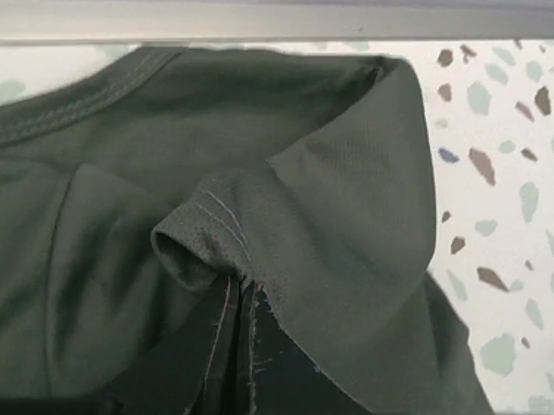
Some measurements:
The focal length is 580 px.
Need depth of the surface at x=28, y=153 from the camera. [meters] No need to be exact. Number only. 0.19
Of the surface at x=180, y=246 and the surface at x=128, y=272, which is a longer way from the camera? surface at x=128, y=272
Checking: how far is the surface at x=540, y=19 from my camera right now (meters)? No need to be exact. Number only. 0.37
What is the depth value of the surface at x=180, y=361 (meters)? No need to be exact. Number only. 0.09
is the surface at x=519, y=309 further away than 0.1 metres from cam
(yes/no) Yes.
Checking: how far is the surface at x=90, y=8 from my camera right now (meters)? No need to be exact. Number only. 0.24
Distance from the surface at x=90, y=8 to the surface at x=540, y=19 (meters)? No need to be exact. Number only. 0.29
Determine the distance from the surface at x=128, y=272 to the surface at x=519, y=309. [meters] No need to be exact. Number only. 0.18
